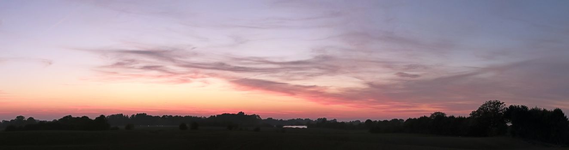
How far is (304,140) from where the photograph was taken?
61.8 meters

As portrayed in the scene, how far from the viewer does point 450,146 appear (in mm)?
67688

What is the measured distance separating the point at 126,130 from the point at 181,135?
13.0 metres

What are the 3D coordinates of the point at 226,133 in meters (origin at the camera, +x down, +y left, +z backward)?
(10.88, 10.80, -75.06)

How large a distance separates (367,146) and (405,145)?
292 inches

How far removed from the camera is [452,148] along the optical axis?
2336 inches

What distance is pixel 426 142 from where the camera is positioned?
7156 cm

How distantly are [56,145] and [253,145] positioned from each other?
25.6 m

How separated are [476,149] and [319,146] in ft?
90.0

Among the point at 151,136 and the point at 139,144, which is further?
the point at 151,136

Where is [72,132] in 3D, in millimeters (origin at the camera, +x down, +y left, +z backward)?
(9798, 35950, -68625)

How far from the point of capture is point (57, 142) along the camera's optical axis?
58.1 meters

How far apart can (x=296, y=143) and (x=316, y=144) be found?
300 centimetres

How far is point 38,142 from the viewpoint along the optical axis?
5672 cm

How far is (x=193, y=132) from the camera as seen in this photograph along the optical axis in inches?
3086

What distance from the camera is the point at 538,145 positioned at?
73.7 metres

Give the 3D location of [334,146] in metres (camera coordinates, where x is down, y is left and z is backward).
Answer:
(9.99, -6.93, -56.53)

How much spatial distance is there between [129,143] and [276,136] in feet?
80.5

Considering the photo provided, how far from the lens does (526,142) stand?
76125mm

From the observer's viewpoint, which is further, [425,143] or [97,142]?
[425,143]
